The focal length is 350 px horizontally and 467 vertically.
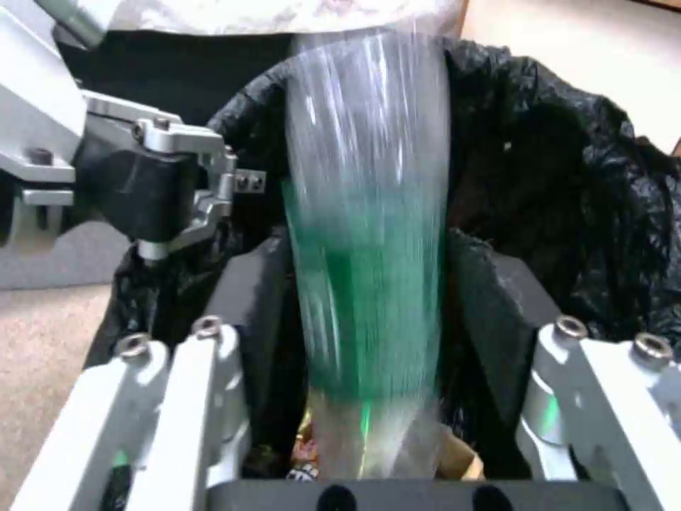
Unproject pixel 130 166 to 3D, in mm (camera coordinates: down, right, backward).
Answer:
(-26, -82, -133)

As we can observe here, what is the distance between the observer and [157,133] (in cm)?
13.6

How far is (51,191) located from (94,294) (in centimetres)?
56.7

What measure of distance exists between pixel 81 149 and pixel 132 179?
1.8 cm

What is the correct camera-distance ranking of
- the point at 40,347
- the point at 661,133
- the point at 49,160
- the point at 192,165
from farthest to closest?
the point at 40,347
the point at 661,133
the point at 192,165
the point at 49,160

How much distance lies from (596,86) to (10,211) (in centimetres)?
58.2

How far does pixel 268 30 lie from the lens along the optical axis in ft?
1.729

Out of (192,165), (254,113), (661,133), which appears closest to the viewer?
(192,165)

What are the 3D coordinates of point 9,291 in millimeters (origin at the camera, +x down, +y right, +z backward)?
(44, -544, -565)

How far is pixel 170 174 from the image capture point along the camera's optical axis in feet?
0.454

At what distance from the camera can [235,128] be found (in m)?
0.189

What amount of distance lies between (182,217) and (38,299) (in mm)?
598

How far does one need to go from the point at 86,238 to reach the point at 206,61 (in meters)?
0.287

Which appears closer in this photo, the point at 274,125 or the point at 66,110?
the point at 66,110

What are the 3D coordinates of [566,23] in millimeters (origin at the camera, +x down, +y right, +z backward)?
(-241, 310, -475)

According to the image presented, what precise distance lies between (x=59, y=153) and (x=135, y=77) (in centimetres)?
47.4

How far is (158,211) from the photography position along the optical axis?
0.141 meters

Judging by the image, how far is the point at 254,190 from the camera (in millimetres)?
202

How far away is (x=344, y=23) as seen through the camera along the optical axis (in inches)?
22.51

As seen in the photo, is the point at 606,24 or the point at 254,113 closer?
the point at 254,113

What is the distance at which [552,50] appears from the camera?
0.498 meters

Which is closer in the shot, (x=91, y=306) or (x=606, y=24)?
(x=606, y=24)

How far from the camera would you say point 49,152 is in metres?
0.121
